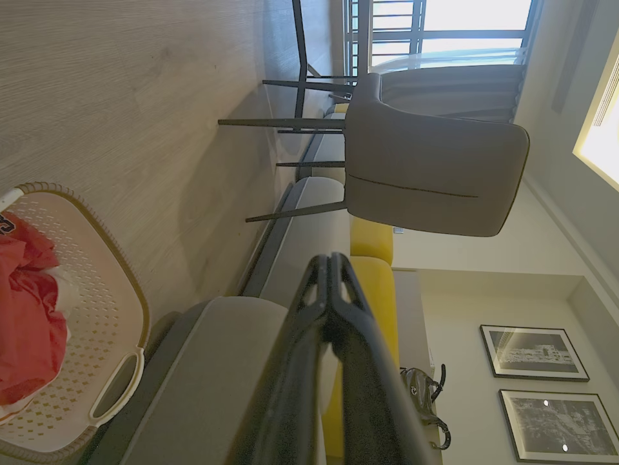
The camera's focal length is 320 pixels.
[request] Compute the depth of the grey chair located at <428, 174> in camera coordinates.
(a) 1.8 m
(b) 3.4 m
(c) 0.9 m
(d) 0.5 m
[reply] c
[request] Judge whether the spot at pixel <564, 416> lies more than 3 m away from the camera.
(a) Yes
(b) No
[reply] b
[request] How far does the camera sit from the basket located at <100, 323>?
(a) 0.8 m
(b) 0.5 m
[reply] b
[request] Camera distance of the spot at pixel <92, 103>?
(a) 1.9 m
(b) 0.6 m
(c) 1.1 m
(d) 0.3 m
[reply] b
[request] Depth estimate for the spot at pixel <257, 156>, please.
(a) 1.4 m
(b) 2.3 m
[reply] a
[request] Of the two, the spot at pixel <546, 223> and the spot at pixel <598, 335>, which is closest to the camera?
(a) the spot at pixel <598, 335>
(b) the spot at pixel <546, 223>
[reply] a
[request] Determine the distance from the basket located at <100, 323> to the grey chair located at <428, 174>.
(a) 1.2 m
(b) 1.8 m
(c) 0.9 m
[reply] c
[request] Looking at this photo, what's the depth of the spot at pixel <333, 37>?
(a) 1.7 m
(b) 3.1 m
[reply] b
